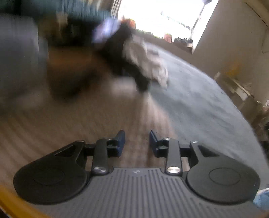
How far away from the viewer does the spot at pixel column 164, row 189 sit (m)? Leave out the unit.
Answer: 0.046
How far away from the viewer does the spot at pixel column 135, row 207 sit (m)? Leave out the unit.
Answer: 0.038
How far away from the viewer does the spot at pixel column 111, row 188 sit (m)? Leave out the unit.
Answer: 0.047
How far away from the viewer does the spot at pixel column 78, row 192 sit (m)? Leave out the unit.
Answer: 0.042
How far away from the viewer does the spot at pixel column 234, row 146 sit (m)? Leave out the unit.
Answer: 0.289
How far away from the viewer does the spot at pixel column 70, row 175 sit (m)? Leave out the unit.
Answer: 0.050
